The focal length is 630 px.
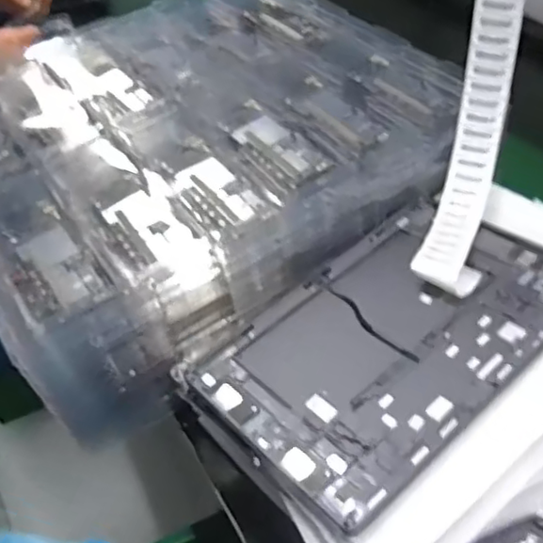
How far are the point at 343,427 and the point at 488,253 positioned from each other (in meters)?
0.185

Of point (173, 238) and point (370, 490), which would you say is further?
point (173, 238)

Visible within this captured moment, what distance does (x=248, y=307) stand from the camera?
1.588 ft

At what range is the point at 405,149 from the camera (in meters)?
0.495

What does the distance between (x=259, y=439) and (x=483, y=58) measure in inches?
12.95

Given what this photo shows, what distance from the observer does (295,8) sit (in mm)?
706

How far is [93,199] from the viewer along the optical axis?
520 millimetres

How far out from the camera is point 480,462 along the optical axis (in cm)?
34.7

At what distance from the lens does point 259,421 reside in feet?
1.296

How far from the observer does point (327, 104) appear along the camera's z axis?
0.580 metres

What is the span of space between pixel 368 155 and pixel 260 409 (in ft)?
0.733

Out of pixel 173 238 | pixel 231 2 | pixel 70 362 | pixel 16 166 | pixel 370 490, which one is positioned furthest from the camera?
pixel 231 2

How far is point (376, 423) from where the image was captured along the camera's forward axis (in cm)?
37.7

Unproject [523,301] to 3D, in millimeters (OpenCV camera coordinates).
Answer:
(174, 21, 424)

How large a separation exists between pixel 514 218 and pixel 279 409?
0.251 meters

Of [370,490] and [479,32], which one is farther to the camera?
[479,32]

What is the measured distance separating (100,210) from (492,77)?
0.325m

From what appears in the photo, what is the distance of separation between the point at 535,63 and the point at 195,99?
55.9 cm

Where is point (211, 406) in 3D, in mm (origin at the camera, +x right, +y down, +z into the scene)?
(-40, 90, 419)

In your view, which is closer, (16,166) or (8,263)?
(8,263)

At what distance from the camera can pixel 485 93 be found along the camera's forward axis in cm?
48.8

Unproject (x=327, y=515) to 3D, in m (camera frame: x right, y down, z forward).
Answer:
(0.030, 0.133, 0.338)

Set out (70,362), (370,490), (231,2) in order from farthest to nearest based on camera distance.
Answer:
(231,2) → (70,362) → (370,490)
